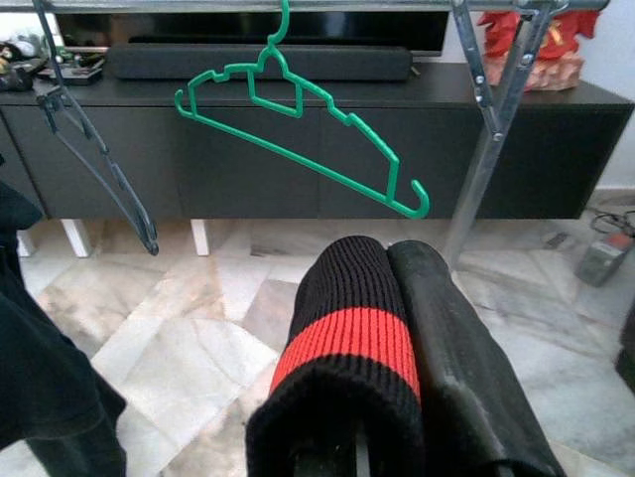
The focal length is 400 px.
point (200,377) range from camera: 100 centimeters
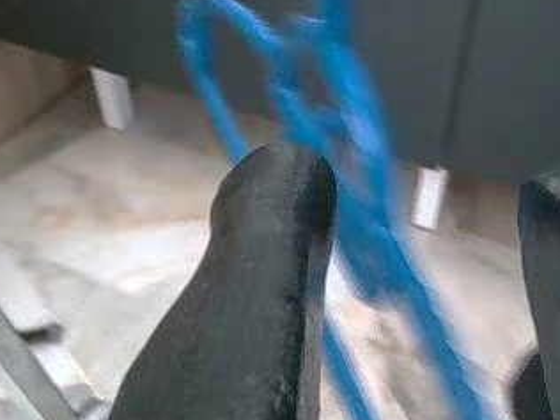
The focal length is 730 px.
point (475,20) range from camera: 79 centimeters
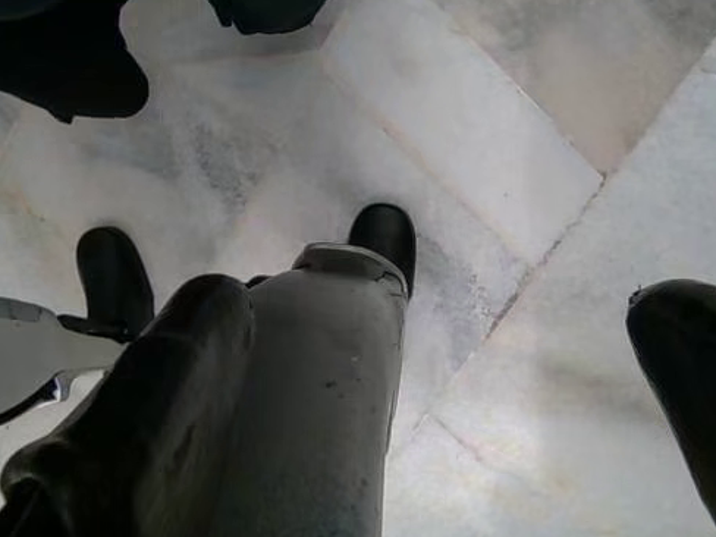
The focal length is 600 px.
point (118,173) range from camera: 62 centimeters
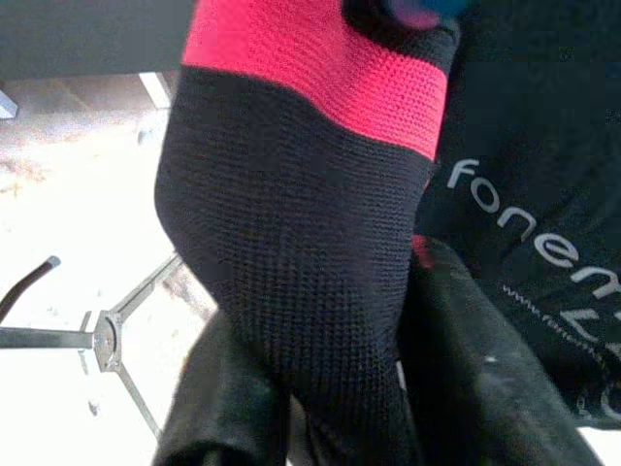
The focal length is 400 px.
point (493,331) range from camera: 6 centimeters
